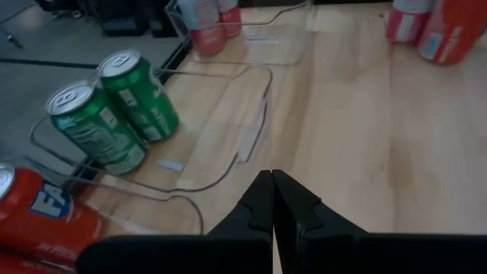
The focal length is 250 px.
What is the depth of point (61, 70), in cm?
247.6
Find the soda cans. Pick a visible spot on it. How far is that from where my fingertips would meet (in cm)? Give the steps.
Where the fingertips would meet: at (268, 182), depth: about 11.0 cm
Soda cans: at (114, 114), depth: about 28.7 cm
Ahead = object depth - fingertip depth = 28.7 - 11.0 = 17.7 cm
Right of the fingertips: about -16.3 cm
Down from the fingertips: about -4.8 cm
Distance = sqrt(ahead^2 + right^2 + down^2) = sqrt(17.7^2 + (-16.3)^2 + (-4.8)^2) = 24.5 cm
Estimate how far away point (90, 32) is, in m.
2.946
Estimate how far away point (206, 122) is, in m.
0.387
